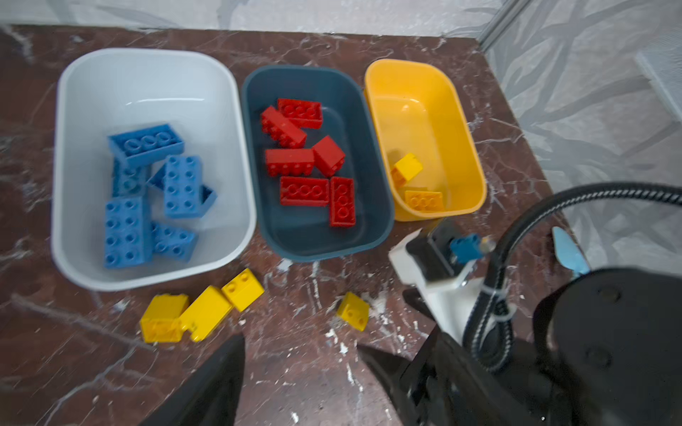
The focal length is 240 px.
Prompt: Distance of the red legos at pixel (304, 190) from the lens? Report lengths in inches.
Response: It's about 12.8in away.

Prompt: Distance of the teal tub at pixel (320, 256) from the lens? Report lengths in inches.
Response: It's about 10.1in away.

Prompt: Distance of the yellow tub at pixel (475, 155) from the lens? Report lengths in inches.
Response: It's about 14.7in away.

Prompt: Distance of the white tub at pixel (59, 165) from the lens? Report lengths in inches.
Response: It's about 8.4in away.

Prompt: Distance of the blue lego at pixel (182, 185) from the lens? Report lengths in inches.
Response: It's about 10.1in away.

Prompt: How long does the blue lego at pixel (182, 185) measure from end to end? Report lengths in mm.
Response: Best guess, 64mm.

